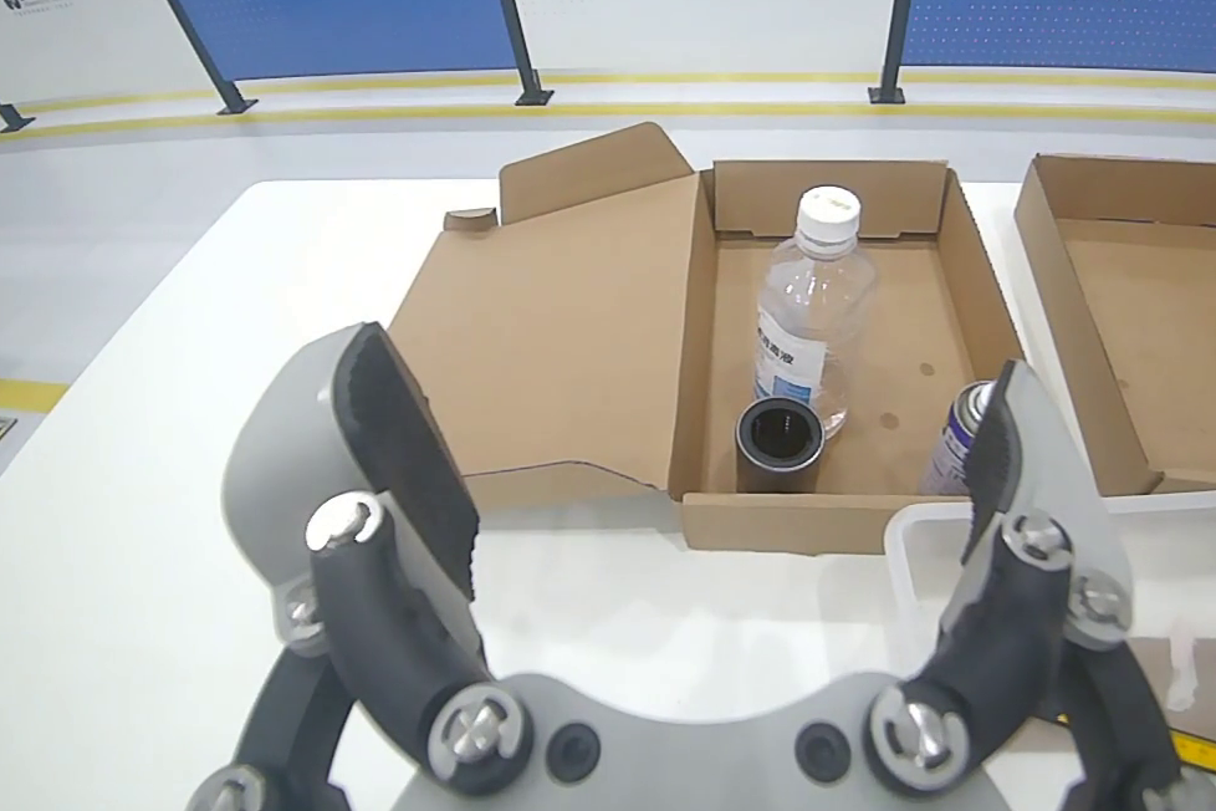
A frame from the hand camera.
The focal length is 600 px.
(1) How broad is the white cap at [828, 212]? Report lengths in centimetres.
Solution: 3.1 centimetres
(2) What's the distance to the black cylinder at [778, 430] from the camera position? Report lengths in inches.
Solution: 13.9 inches
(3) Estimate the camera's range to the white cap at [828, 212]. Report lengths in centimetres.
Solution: 28.9 centimetres
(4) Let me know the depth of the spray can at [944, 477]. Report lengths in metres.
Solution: 0.341 metres
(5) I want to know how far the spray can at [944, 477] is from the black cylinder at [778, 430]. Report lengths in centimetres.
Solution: 9.8 centimetres
